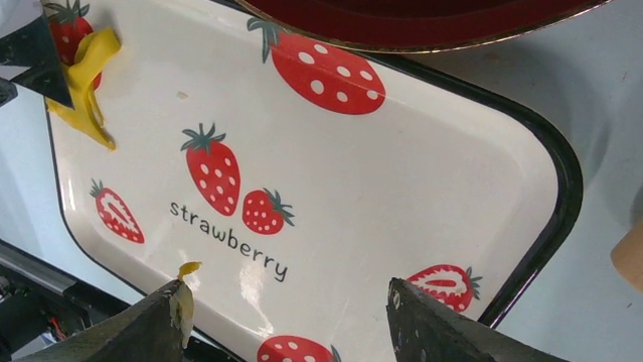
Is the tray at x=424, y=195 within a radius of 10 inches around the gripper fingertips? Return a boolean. True
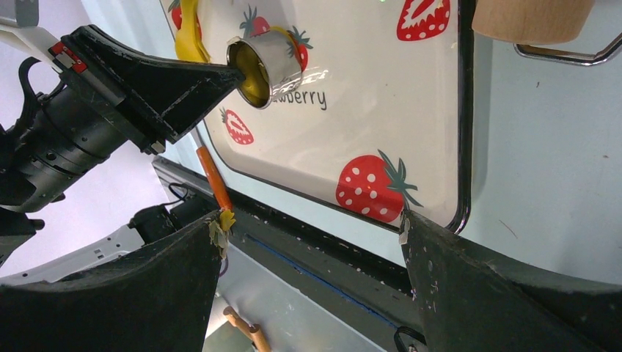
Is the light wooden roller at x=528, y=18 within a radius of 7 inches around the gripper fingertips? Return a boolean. True
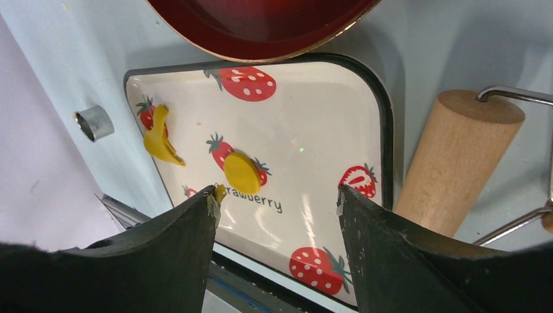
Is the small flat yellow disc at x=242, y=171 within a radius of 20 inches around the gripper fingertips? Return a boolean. True
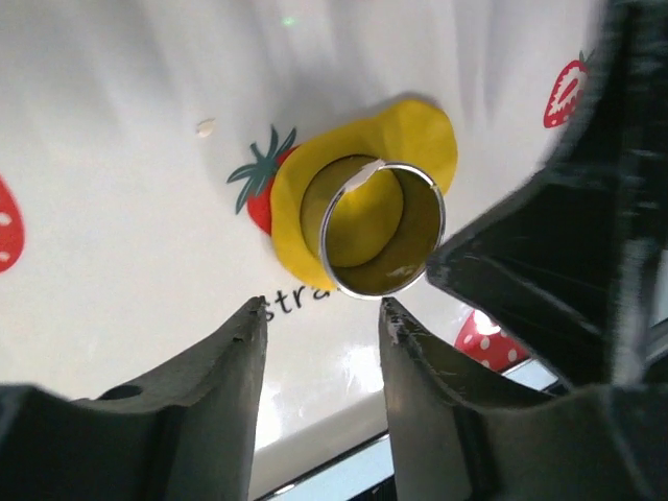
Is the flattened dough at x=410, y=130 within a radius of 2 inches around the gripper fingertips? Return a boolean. False
